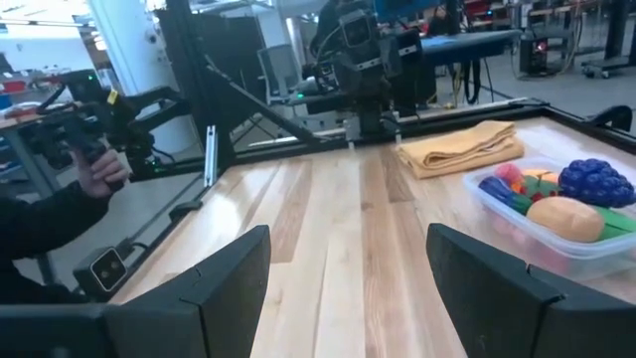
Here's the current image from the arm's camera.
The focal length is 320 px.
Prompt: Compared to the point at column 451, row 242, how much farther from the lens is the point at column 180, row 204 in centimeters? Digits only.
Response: 53.7

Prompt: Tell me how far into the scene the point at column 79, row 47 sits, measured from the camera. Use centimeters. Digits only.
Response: 394.0

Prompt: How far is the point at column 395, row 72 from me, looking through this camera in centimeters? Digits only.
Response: 50.5

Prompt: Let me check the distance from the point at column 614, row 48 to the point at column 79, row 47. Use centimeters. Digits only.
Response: 654.7

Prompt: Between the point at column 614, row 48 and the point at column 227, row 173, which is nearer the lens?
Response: point at column 227, row 173

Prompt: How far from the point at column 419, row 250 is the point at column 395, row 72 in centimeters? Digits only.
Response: 28.2

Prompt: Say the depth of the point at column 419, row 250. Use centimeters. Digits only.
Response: 37.7

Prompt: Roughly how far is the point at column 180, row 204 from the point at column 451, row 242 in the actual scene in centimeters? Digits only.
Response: 61.8

